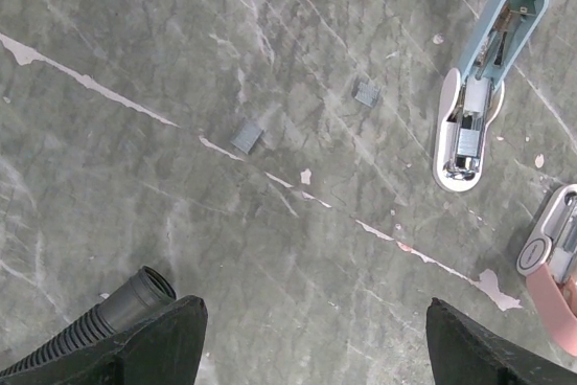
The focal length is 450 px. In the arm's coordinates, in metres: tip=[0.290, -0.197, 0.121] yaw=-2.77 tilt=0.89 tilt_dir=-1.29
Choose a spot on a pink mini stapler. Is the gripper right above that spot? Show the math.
Pink mini stapler: pixel (550, 261)
Spot straight below the gripper: (302, 282)
Gap right in the picture ~ 0.139 m
Gap up in the picture ~ 0.013 m
Picture right, in the arm's axes = (cos(yaw), sin(yaw)) = (cos(-2.77), sin(-2.77)) = (-0.932, -0.363)
Picture up, in the arm's axes = (-sin(yaw), cos(yaw)) = (0.363, -0.932)
Move = gap right * picture right + gap up * picture up = 0.139 * (-0.932, -0.363) + 0.013 * (0.363, -0.932) = (-0.125, -0.063) m
Goal = tip + move = (0.290, -0.197) + (-0.125, -0.063) = (0.165, -0.260) m
Length of the move = sqrt((-0.125)**2 + (-0.063)**2) = 0.140 m
Lined up (within 0.02 m)? 0.140 >= 0.02, so no
